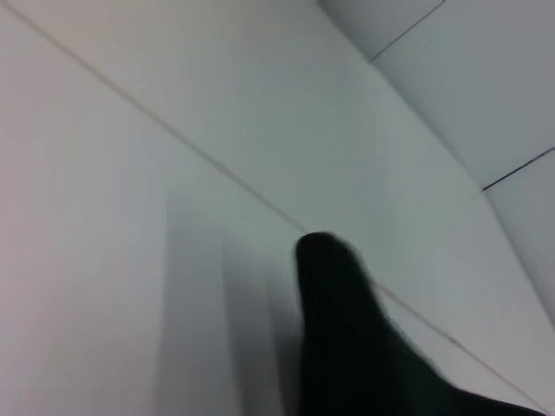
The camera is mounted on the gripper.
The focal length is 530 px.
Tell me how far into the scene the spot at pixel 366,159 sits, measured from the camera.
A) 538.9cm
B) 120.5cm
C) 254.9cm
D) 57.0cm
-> D) 57.0cm
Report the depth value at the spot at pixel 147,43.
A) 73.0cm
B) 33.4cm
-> B) 33.4cm
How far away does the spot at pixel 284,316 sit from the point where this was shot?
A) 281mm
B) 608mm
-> A) 281mm
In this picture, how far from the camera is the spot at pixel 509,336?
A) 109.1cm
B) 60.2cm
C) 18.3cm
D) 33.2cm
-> B) 60.2cm
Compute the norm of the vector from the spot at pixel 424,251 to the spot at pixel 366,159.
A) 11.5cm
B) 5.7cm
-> A) 11.5cm
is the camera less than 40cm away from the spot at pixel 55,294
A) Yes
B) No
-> A) Yes
